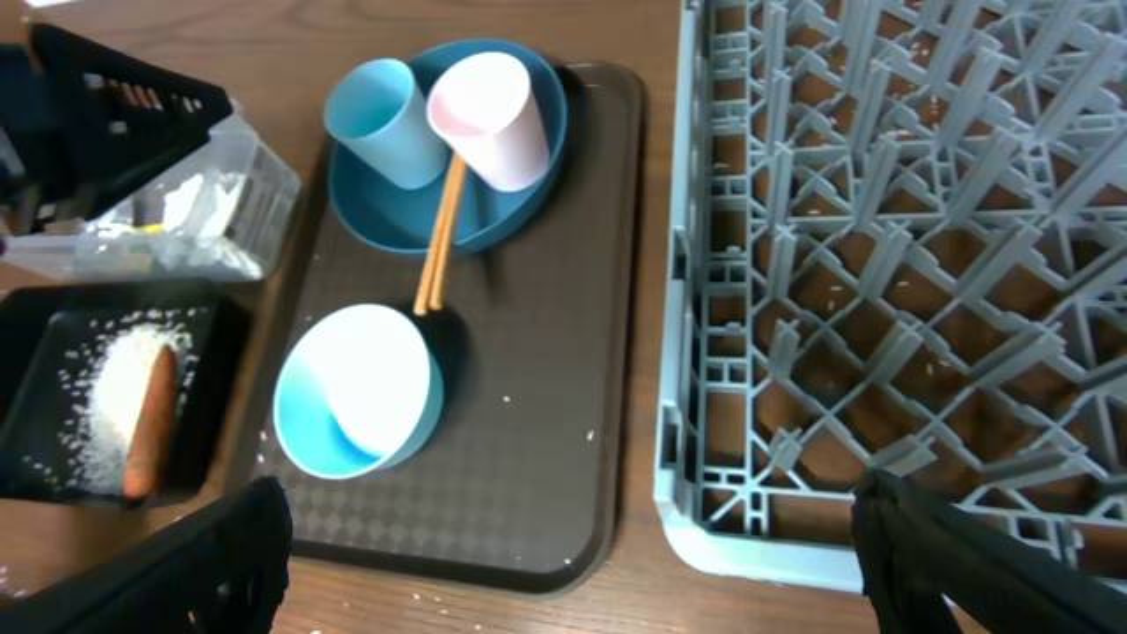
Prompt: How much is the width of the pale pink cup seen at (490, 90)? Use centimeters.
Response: 6.8cm.

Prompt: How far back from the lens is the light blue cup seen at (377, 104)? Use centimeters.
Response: 45.7cm.

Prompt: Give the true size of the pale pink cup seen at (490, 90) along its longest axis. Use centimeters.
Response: 10.0cm.

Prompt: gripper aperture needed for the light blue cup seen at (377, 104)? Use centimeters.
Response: 6.4cm.

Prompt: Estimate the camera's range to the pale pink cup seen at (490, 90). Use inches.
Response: 16.6in.

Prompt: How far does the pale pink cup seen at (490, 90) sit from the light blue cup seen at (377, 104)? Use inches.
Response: 4.0in.

